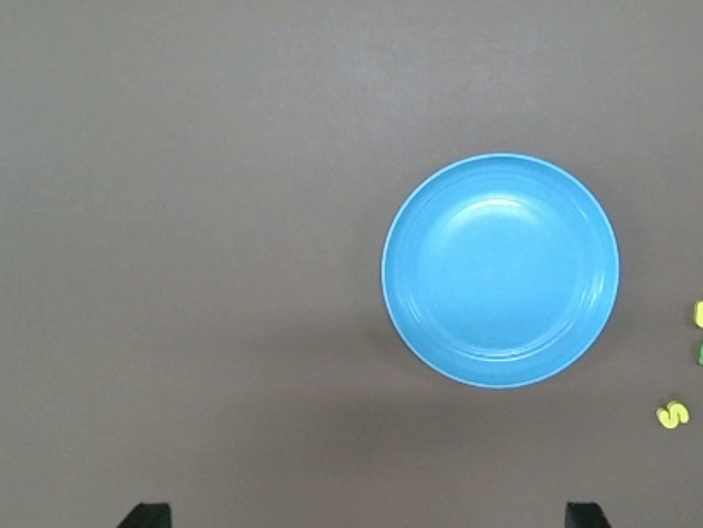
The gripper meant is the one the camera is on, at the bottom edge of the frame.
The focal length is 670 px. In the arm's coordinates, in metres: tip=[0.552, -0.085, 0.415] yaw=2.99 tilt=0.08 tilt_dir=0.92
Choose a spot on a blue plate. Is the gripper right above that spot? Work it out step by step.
Blue plate: pixel (501, 270)
Where the gripper would land: (419, 262)
Offset right in the picture ~ 0.069 m
Offset up in the picture ~ -0.010 m
Picture right, in the arm's axes = (cos(yaw), sin(yaw)) = (cos(2.99), sin(2.99)) = (-0.989, 0.151)
Picture up, in the arm's axes = (-sin(yaw), cos(yaw)) = (-0.151, -0.989)
Move = offset right * picture right + offset up * picture up = 0.069 * (-0.989, 0.151) + (-0.010) * (-0.151, -0.989) = (-0.067, 0.020) m
Target = tip + move = (0.552, -0.085) + (-0.067, 0.020) = (0.485, -0.065) m
Length of the move = sqrt((-0.067)**2 + 0.020**2) = 0.070 m
Lined up (within 0.02 m)? 0.070 >= 0.02, so no
